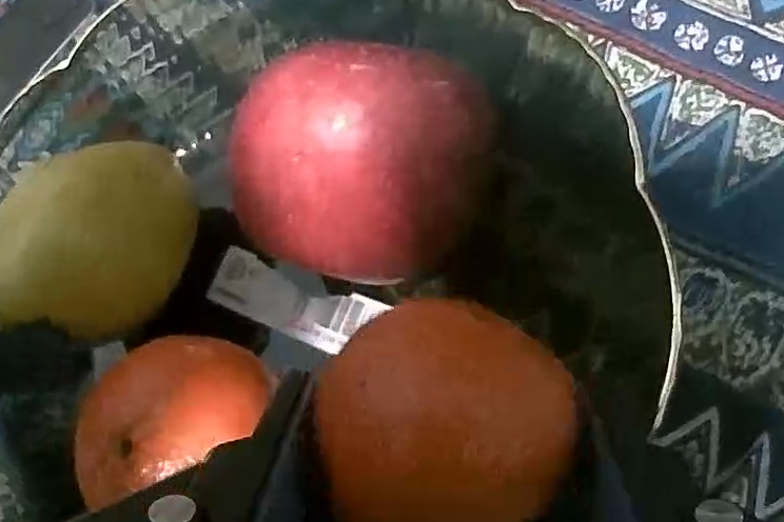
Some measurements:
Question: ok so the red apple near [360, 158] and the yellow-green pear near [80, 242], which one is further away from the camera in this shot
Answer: The yellow-green pear.

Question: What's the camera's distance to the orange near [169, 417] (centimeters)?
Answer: 14.1 centimeters.

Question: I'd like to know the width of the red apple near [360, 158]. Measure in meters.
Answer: 0.069 meters.

